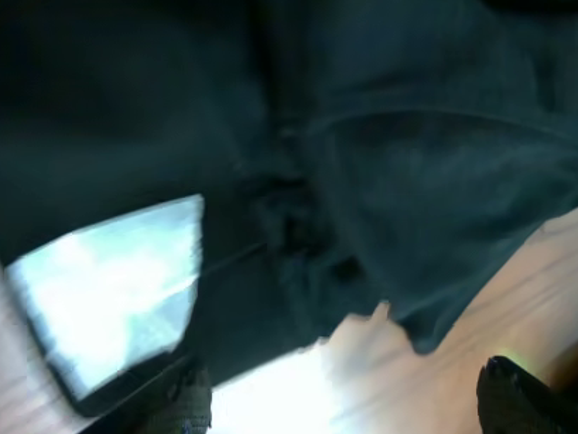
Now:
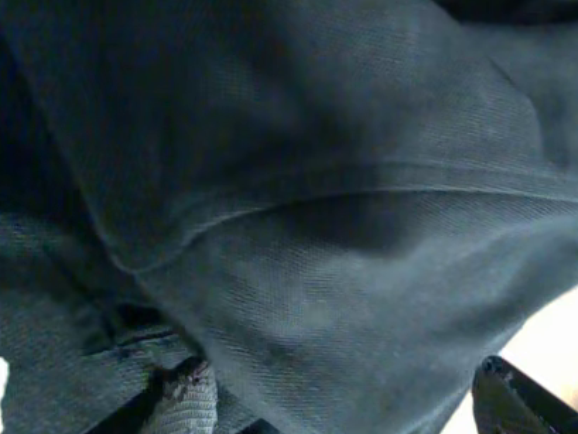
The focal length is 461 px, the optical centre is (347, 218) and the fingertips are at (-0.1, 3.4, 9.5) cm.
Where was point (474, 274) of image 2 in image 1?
[486, 184]
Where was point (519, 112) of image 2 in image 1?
[523, 69]
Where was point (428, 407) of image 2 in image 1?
[451, 282]
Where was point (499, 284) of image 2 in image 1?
[503, 196]
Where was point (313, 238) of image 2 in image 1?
[391, 135]
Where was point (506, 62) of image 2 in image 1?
[516, 36]
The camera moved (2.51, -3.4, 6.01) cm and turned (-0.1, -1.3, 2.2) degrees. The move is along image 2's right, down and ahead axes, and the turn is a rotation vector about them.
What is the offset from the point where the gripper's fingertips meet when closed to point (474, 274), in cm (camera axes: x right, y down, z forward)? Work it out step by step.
Match in image 1: (486, 184)
Lens distortion: small
Corrected for the turn = (486, 184) rotated by (0.1, 1.3, -2.2) degrees = (496, 177)
Parallax in y = 177 - 274 = -97 px
Pixels from centre = 177 - 218 = -41 px
Depth = (focal length * move down - pixels from centre * move ahead) / parallax = (461 * (-3.4) - (-41) * 6.01) / (-97) = (-1567.4 - (-246.41)) / (-97) = -1320.99 / (-97) = 13.6 cm
Right of the camera = (x - centre x) * depth / focal length = (474 - 347) * 13.6 / 461 = 3.7 cm
Down from the camera = (y - centre y) * depth / focal length = (274 - 218) * 13.6 / 461 = 1.7 cm
From the fingertips = (right, down, depth) - fingertips = (3.7, 1.7, 13.6) - (-0.1, 3.4, 9.5) = (3.8, -1.7, 4.1) cm
If I closed now, would that point be between the fingertips? no
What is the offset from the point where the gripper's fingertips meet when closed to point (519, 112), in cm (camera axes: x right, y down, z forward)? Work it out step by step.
Match in image 1: (523, 69)
Lens distortion: small
Corrected for the turn = (523, 69) rotated by (0.1, 1.3, -2.2) degrees = (529, 60)
Parallax in y = 60 - 112 = -52 px
Pixels from centre = 60 - 218 = -158 px
Depth = (focal length * move down - pixels from centre * move ahead) / parallax = (461 * (-3.4) - (-158) * 6.01) / (-52) = (-1567.4 - (-949.58)) / (-52) = -617.82 / (-52) = 11.9 cm
Right of the camera = (x - centre x) * depth / focal length = (519 - 347) * 11.9 / 461 = 4.4 cm
Down from the camera = (y - centre y) * depth / focal length = (112 - 218) * 11.9 / 461 = -2.7 cm
From the fingertips = (right, down, depth) - fingertips = (4.4, -2.7, 11.9) - (-0.1, 3.4, 9.5) = (4.5, -6.1, 2.4) cm
If I closed now, would that point be between the fingertips? no
